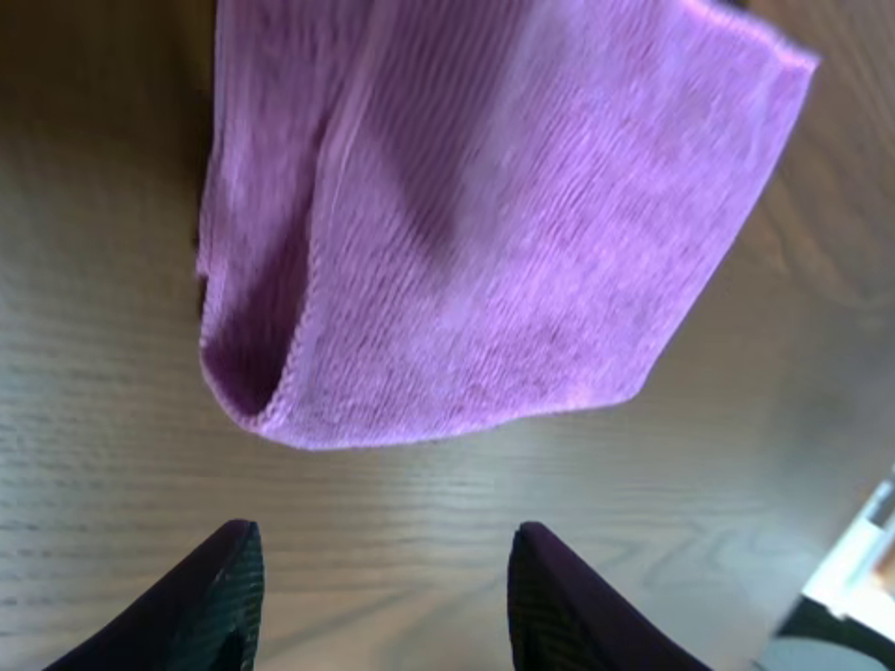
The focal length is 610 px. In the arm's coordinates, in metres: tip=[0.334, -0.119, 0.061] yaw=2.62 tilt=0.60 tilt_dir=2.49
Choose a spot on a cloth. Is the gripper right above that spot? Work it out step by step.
Cloth: pixel (493, 161)
Where the gripper would land: (266, 421)
Offset right in the image ≈ 0.051 m
Offset up in the image ≈ 0.047 m
Image right, in the arm's axes = (cos(yaw), sin(yaw)) = (cos(2.62), sin(2.62)) = (-0.867, 0.498)
Image up, in the arm's axes = (-sin(yaw), cos(yaw)) = (-0.498, -0.867)
Move = offset right × image right + offset up × image up = 0.051 × (-0.867, 0.498) + 0.047 × (-0.498, -0.867) = (-0.068, -0.015) m
Target = tip + move = (0.334, -0.119) + (-0.068, -0.015) = (0.266, -0.134) m
Distance to move = √((-0.068)² + (-0.015)²) = 0.070 m
Lined up (within 0.02 m)? 0.070 ≥ 0.02, so no
